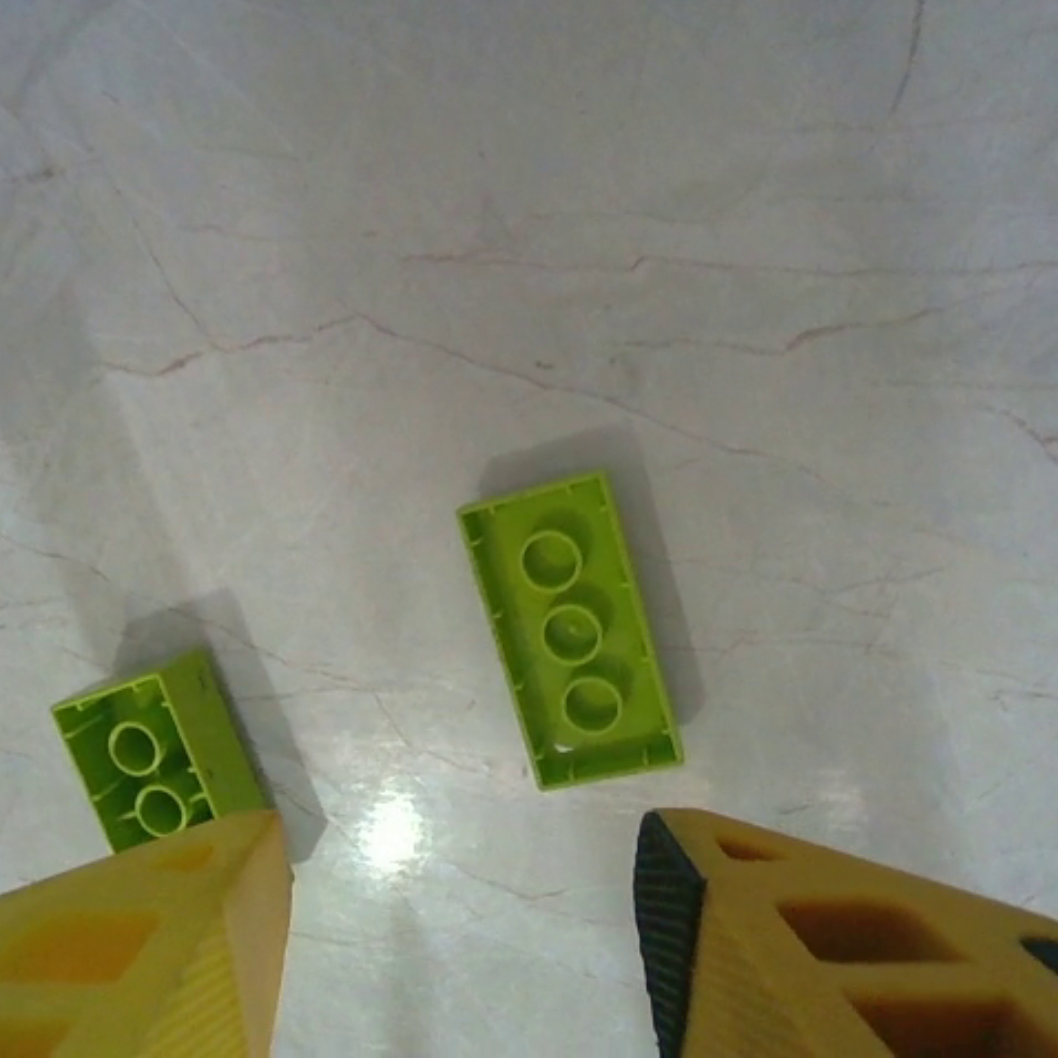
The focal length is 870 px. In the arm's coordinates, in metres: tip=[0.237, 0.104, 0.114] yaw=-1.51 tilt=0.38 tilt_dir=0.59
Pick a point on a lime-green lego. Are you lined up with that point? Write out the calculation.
Lime-green lego: pixel (545, 547)
Spot straight below the gripper: (548, 635)
Offset right in the image ≈ -0.001 m
Offset up in the image ≈ 0.019 m
Image right, in the arm's axes = (cos(yaw), sin(yaw)) = (cos(-1.51), sin(-1.51)) = (0.061, -0.998)
Image up, in the arm's axes = (-sin(yaw), cos(yaw)) = (0.998, 0.061)
Move = offset right × image right + offset up × image up = -0.001 × (0.061, -0.998) + 0.019 × (0.998, 0.061) = (0.019, 0.002) m
Goal = tip + move = (0.237, 0.104) + (0.019, 0.002) = (0.256, 0.106) m
Distance to move = √(0.019² + 0.002²) = 0.019 m
Lined up (within 0.02 m)? 0.019 < 0.02, so yes
